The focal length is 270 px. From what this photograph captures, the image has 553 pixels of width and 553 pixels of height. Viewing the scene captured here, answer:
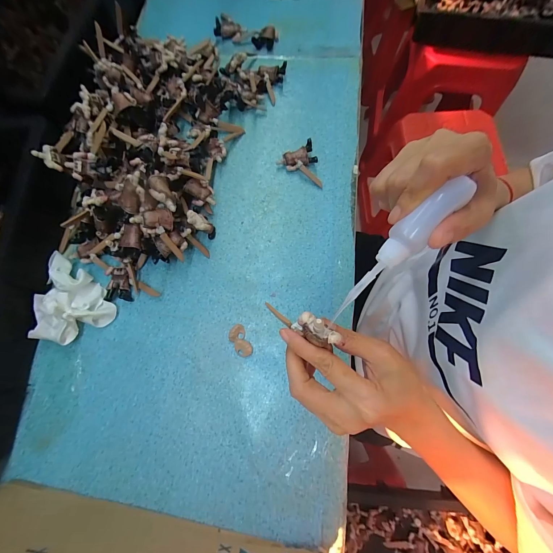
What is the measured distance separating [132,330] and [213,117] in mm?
347

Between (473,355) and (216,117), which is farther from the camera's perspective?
(216,117)

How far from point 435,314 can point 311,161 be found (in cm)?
27.8

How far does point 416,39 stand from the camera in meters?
0.786

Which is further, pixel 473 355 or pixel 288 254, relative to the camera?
pixel 288 254

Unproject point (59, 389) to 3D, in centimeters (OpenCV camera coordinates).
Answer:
(-28.3, 14.6, 33.9)

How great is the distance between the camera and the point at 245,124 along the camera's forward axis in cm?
44.9

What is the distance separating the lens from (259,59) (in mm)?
481

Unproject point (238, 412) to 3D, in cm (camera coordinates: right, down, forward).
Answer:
(-4.9, 16.5, 33.4)

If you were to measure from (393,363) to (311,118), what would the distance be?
41.3 cm

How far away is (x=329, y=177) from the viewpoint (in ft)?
1.407

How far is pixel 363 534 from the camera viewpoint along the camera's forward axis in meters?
0.542

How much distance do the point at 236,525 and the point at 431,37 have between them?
1.169m

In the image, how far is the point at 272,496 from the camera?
311 millimetres

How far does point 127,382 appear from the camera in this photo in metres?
0.343

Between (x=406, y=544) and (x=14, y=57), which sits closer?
(x=14, y=57)

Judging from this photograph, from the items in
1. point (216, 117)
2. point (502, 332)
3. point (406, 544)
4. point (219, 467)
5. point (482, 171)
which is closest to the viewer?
point (482, 171)

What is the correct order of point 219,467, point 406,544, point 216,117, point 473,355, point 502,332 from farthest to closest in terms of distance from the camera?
point 406,544
point 216,117
point 219,467
point 473,355
point 502,332

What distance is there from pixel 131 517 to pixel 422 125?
1054mm

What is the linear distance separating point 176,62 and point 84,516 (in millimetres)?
609

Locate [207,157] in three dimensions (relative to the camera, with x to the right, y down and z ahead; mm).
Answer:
(-110, -187, 416)

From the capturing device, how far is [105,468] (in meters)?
0.317

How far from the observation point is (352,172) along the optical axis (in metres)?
0.432
